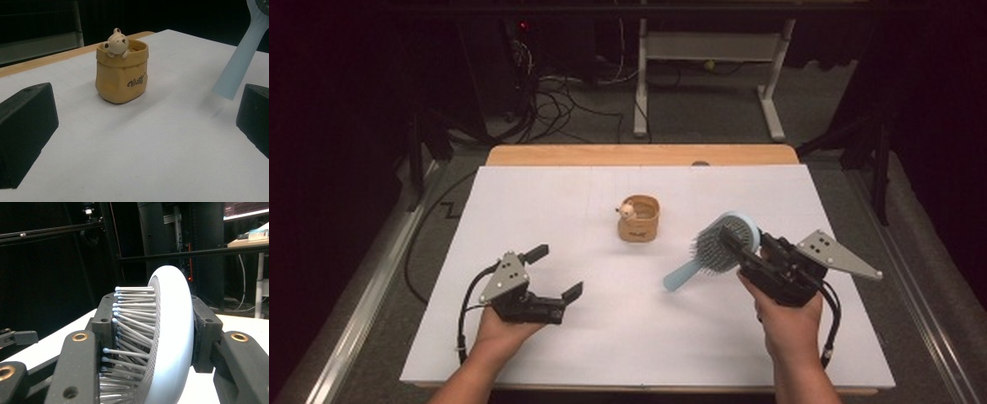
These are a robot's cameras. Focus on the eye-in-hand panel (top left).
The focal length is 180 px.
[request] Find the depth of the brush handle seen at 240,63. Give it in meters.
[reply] Its depth is about 0.235 m.
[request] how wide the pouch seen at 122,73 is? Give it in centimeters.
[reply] 7.3 cm wide.
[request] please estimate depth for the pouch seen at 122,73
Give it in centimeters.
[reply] Somewhere near 25.2 cm.
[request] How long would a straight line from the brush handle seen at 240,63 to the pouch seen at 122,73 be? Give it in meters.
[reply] approx 0.155 m
